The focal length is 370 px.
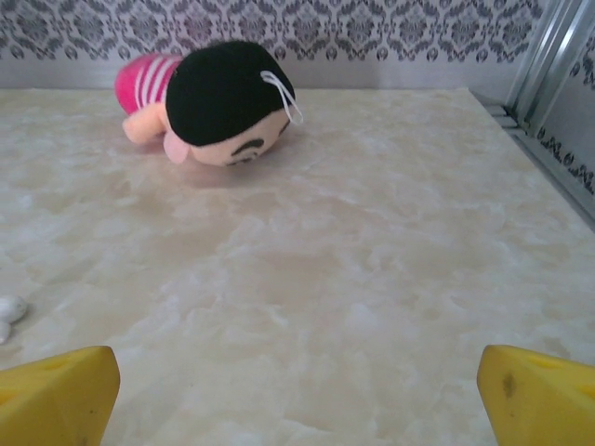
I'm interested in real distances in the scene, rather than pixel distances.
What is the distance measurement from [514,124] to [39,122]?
0.536 meters

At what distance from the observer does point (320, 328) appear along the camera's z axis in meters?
0.210

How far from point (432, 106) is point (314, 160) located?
7.18 inches

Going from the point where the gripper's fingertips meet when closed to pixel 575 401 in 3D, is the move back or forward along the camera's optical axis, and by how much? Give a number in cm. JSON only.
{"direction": "back", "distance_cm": 2.9}

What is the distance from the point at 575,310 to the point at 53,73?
1.821 ft

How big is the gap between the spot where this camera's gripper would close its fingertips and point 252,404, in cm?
10.2

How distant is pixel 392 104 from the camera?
0.424m

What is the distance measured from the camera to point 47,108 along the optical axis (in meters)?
0.401

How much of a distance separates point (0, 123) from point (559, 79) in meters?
0.615

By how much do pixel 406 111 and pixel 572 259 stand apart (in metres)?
0.233

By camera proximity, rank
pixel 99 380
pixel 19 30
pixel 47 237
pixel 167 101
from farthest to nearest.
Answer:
pixel 19 30 → pixel 167 101 → pixel 47 237 → pixel 99 380

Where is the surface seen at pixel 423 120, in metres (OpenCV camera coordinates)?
(0.137, -0.116, 0.396)

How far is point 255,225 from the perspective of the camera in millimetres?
271

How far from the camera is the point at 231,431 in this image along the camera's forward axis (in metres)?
0.169

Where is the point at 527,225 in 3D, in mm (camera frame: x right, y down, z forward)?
(175, -1, 276)

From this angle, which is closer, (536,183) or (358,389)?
(358,389)

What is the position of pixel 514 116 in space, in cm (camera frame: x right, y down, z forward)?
(27.5, -14.0, 46.0)

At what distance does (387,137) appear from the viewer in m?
0.368

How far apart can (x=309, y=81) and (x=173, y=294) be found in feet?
1.064

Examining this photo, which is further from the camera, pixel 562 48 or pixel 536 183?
pixel 562 48

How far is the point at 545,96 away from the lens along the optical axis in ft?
1.428

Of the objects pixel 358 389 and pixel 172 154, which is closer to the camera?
pixel 358 389

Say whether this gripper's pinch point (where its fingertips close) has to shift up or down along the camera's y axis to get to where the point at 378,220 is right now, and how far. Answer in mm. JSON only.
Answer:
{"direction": "up", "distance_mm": 40}

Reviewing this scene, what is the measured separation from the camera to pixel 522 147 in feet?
1.314

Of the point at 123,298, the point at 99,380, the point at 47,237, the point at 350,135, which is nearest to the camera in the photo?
the point at 99,380

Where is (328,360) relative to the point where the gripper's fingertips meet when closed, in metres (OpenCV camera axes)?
(0.016, 0.036, 0.102)

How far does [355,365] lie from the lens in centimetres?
19.4
